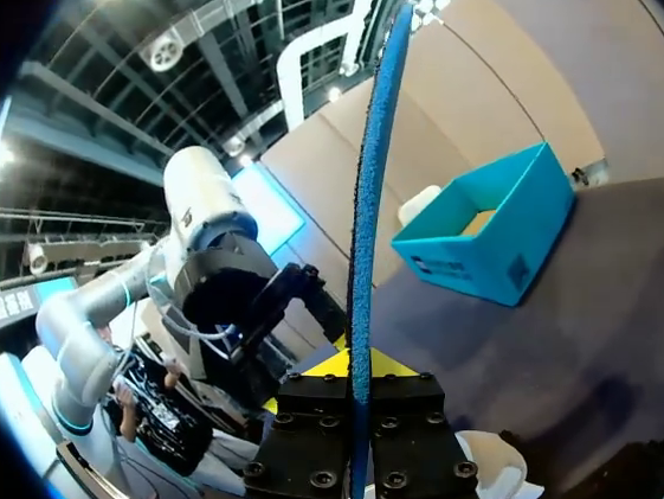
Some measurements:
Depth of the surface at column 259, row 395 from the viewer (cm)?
20.6 cm
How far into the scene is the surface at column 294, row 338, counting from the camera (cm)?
204.4 cm
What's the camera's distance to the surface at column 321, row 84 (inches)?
214.7 in
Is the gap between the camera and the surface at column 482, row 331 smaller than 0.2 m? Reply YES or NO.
NO
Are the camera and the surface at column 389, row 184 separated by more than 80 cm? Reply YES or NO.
YES
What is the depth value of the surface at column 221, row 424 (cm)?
202.0 cm
